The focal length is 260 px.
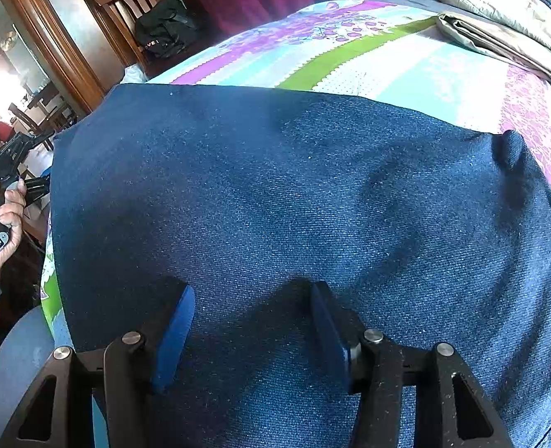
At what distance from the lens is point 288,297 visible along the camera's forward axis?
11.7 centimetres

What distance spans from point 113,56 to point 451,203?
148.5 cm

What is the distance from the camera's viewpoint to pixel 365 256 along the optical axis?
0.120 m

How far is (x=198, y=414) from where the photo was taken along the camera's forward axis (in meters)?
0.089

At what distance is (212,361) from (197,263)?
0.167 ft

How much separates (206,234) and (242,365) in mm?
71

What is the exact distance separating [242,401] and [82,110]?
151.4cm

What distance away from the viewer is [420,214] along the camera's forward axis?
0.122 meters

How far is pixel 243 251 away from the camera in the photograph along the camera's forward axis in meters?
0.129

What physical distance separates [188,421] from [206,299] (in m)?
0.062

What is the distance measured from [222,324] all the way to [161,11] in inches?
53.47

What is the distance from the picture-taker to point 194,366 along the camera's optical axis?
0.100 metres

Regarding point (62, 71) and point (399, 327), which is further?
point (62, 71)

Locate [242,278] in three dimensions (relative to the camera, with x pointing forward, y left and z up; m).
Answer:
(0.124, 0.016, -0.027)

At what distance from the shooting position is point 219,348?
0.349 feet

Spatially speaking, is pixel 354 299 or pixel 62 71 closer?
pixel 354 299

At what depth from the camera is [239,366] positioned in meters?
0.102

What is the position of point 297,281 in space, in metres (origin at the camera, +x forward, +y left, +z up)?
(0.120, -0.011, -0.027)

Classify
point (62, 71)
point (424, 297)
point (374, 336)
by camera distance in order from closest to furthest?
point (374, 336) → point (424, 297) → point (62, 71)

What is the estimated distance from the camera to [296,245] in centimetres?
12.7

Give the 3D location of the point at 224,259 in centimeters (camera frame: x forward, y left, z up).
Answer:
(12.9, 2.6, -1.8)

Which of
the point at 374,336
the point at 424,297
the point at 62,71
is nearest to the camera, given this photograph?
the point at 374,336

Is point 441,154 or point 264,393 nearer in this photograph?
point 264,393
